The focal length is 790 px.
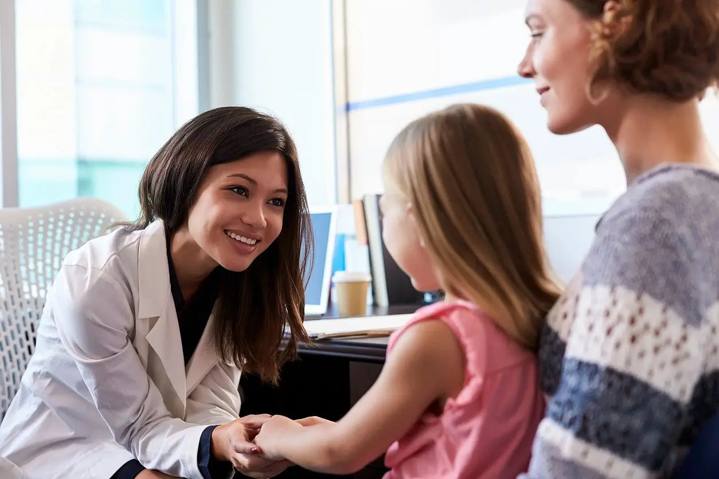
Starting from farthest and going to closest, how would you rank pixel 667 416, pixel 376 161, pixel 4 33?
1. pixel 376 161
2. pixel 4 33
3. pixel 667 416

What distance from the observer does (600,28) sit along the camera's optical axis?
83cm

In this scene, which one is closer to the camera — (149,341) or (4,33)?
(149,341)

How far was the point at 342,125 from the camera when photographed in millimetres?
2969

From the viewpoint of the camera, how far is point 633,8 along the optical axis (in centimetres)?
82

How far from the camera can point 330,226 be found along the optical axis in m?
2.25

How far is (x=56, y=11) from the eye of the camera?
2736mm

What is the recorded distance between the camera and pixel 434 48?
271cm

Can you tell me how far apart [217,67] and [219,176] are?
6.34 feet

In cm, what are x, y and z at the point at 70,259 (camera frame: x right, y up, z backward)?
(-53, -4, -146)

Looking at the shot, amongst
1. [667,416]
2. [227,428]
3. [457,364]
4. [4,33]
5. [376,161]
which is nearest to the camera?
[667,416]

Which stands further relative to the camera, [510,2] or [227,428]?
[510,2]

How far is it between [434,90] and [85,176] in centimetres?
128

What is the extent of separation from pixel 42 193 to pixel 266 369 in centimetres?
146

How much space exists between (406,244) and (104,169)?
222 cm

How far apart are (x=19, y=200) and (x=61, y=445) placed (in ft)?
4.31

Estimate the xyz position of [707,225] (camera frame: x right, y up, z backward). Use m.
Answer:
(0.33, 0.01, -0.74)

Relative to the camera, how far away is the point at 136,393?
1.39 m

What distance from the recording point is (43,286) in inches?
71.1

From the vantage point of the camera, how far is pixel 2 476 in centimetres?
121

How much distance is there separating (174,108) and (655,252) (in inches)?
107

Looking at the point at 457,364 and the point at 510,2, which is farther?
the point at 510,2

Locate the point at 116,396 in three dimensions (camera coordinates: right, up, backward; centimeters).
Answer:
(-42, -27, -138)
